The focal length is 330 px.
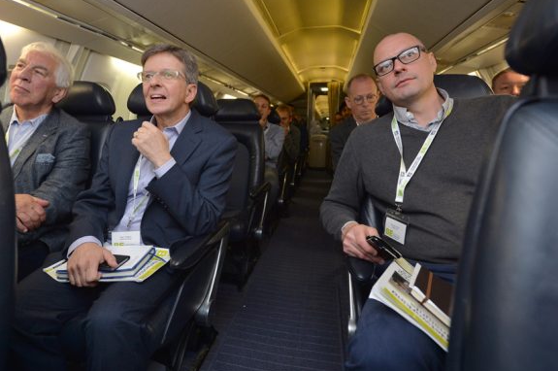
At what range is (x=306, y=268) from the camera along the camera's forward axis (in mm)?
3705

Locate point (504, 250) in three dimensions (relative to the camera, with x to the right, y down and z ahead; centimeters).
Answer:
(32, 9, 51)

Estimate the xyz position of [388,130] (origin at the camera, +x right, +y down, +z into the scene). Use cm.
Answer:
(59, -30, 188)

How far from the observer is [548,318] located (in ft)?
1.63

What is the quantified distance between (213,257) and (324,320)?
1286 millimetres

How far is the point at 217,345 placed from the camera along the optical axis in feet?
7.40

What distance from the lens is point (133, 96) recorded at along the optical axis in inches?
93.9

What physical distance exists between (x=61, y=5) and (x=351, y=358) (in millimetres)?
3705

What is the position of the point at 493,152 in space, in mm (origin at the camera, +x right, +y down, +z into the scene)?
(330, -51, 553)

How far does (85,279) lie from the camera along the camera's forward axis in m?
1.33

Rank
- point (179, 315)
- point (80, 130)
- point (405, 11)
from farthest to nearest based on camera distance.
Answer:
1. point (405, 11)
2. point (80, 130)
3. point (179, 315)

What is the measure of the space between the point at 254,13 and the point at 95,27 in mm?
2644

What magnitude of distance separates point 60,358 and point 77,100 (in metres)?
1.94

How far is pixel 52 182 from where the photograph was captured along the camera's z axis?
6.12ft

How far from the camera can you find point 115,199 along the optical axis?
1728 mm

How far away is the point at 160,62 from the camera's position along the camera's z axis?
173 cm

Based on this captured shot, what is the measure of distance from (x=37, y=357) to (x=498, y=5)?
427 cm

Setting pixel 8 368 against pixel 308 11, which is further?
pixel 308 11

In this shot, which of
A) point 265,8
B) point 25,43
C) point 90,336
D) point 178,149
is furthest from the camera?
point 265,8

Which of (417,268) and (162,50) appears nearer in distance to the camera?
(417,268)

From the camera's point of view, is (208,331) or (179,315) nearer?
(179,315)

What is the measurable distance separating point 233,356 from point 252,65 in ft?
22.7

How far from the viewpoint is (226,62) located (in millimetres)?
6566
